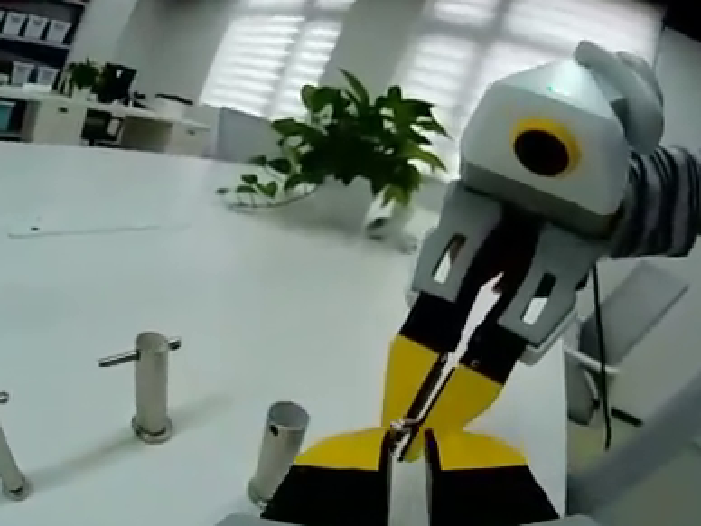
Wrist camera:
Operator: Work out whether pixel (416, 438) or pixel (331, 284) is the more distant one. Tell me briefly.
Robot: Probably pixel (331, 284).
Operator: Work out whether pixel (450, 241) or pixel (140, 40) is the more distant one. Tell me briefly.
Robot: Probably pixel (140, 40).
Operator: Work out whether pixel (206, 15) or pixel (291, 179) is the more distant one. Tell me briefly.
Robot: Probably pixel (206, 15).
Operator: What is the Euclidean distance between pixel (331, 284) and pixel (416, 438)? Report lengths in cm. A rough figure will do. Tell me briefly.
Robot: Approximately 40 centimeters.
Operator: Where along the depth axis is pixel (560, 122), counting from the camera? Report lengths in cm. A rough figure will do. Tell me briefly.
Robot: Close to 11 centimeters.
